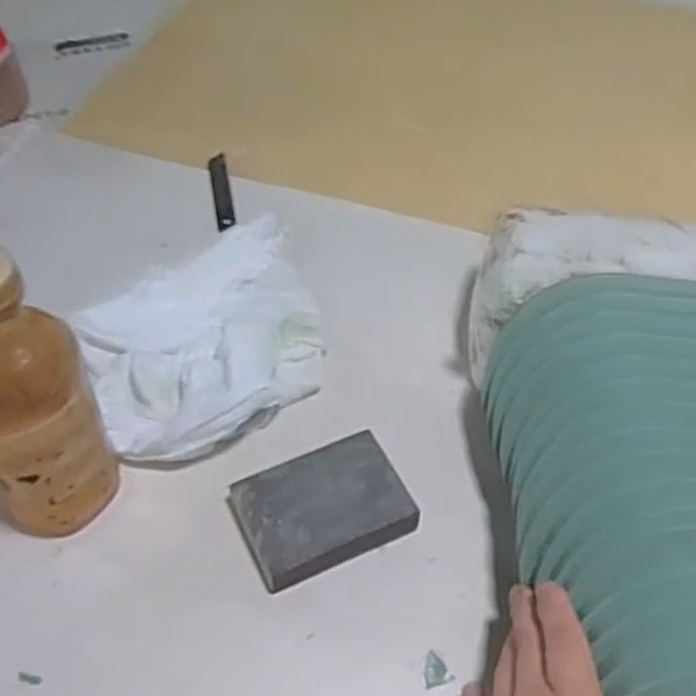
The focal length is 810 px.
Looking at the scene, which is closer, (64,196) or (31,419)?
(31,419)

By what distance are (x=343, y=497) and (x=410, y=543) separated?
0.051 metres

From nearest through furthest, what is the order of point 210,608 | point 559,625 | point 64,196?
point 559,625 → point 210,608 → point 64,196

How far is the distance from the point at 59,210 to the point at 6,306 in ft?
1.075

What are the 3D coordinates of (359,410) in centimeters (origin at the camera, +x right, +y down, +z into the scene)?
(0.8, 4.4, 57.0)

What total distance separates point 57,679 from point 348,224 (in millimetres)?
400

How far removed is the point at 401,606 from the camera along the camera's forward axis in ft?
1.592

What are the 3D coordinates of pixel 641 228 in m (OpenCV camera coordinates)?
(0.194, -0.079, 0.539)

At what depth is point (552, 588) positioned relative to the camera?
1.317ft

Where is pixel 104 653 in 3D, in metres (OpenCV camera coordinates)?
(-0.141, 0.177, 0.469)

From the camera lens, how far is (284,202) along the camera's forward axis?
0.715 meters

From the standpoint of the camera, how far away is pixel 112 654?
0.468 meters

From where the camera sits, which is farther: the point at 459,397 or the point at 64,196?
the point at 64,196

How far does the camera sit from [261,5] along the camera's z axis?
82.0 cm

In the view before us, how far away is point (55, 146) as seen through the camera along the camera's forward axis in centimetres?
74.5

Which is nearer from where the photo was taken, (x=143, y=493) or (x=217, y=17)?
(x=143, y=493)

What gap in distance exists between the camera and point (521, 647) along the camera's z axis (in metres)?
0.391

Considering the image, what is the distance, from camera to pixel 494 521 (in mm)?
517

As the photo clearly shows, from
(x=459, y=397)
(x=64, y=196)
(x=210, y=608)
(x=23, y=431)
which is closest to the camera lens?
(x=23, y=431)

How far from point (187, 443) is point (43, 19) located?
65.0 centimetres

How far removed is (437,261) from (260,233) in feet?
0.479

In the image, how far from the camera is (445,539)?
1.676ft

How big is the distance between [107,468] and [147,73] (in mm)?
467
